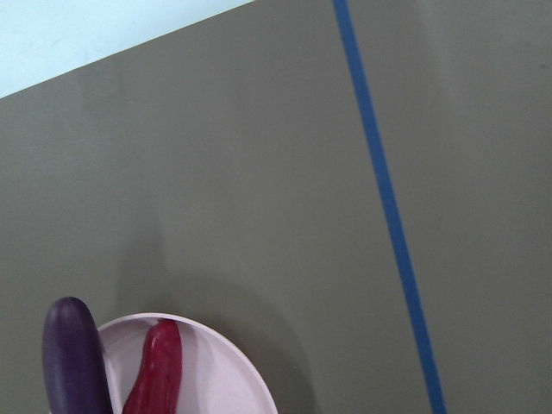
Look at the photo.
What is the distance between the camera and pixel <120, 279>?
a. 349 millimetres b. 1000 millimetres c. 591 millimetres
a
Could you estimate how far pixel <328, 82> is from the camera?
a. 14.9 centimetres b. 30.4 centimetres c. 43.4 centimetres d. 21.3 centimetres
b
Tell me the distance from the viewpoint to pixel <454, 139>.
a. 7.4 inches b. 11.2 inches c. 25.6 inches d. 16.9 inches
b
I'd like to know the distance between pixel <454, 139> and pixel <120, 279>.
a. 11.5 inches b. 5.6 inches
a
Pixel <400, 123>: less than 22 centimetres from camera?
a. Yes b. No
b
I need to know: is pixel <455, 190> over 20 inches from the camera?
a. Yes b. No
b
